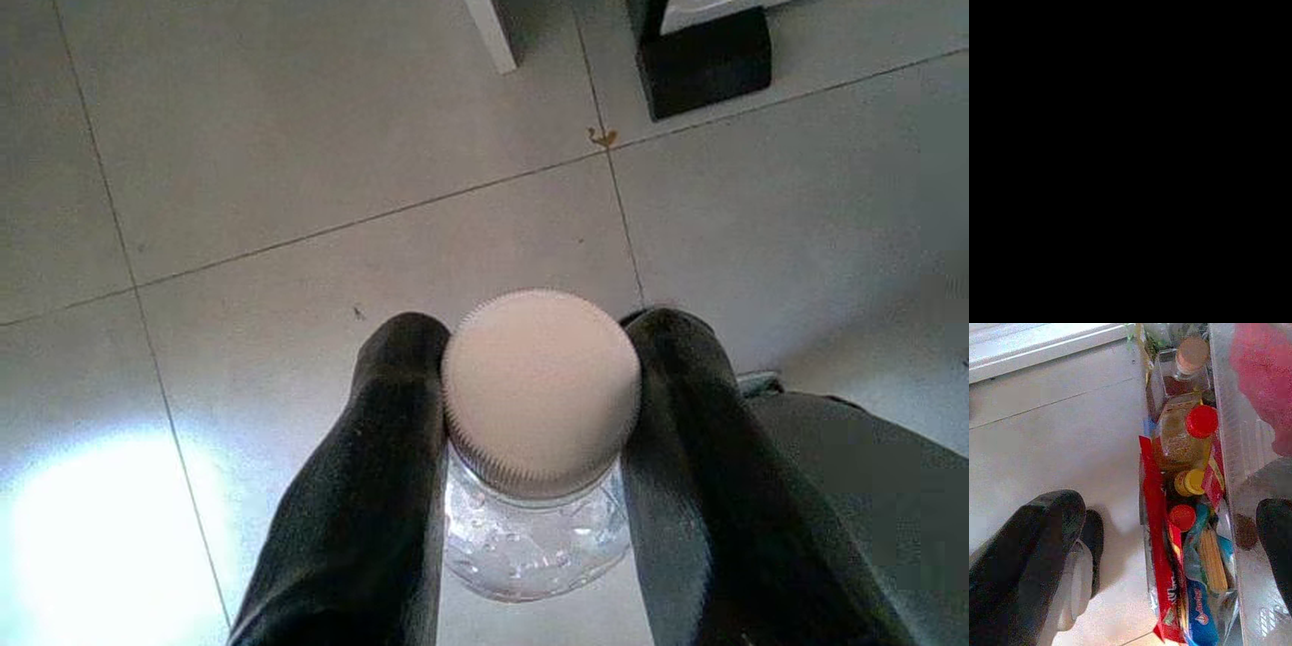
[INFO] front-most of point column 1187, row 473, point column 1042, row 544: point column 1042, row 544
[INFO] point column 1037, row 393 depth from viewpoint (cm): 63.2
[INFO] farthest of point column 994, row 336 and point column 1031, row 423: point column 1031, row 423
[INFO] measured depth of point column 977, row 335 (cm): 54.4
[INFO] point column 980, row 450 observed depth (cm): 62.6
